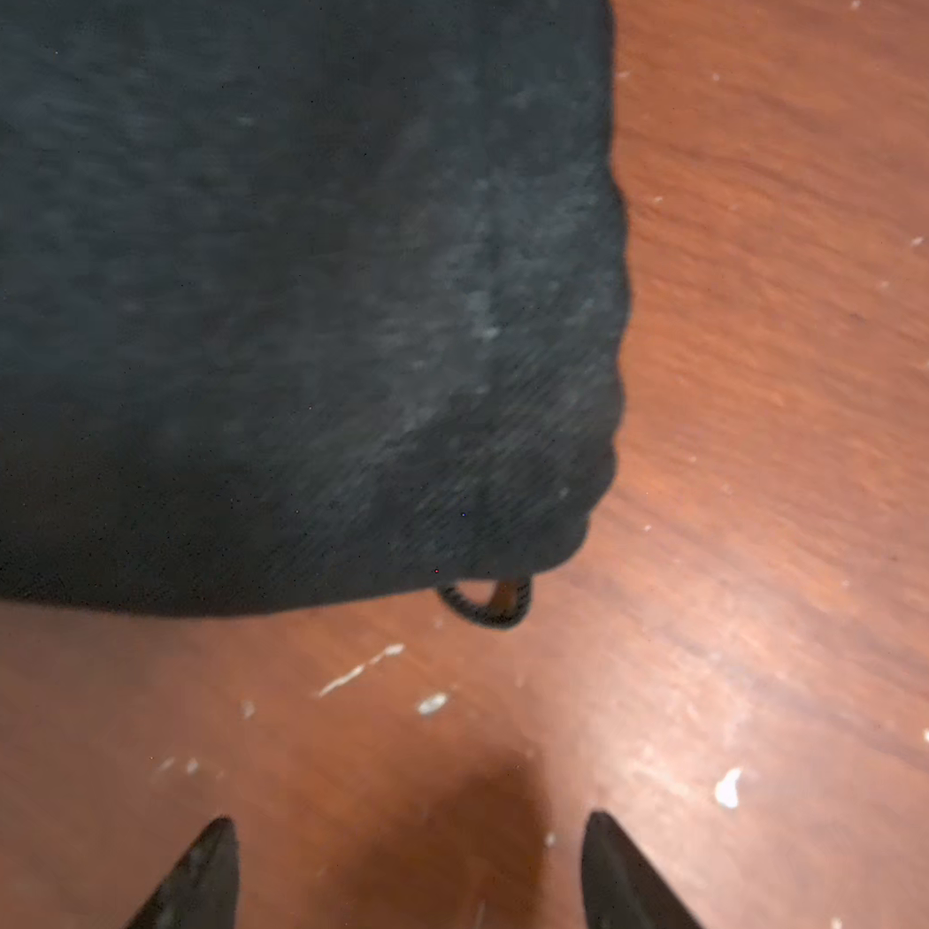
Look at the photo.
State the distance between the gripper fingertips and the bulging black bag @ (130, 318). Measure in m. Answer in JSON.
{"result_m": 0.099}
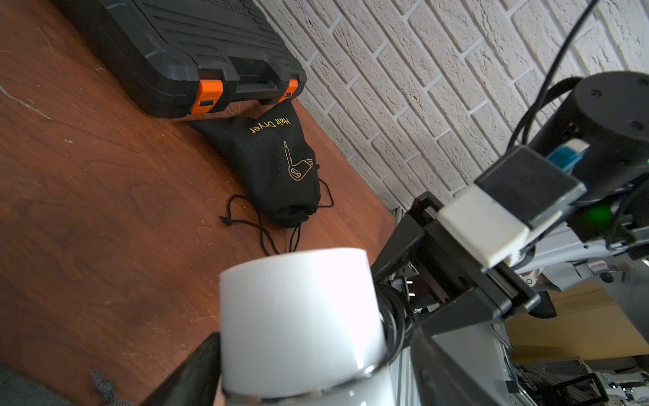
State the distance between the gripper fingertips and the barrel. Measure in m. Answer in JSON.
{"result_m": 0.033}
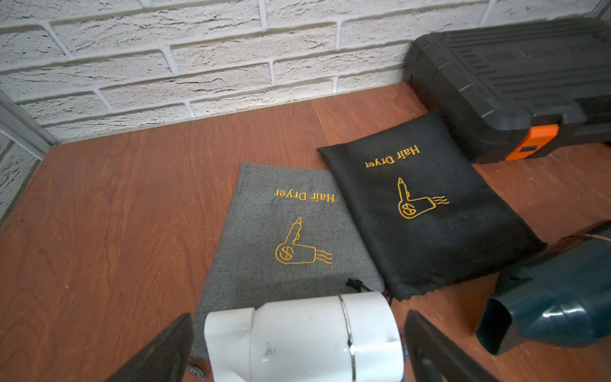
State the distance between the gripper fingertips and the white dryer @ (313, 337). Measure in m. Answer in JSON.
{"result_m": 0.091}
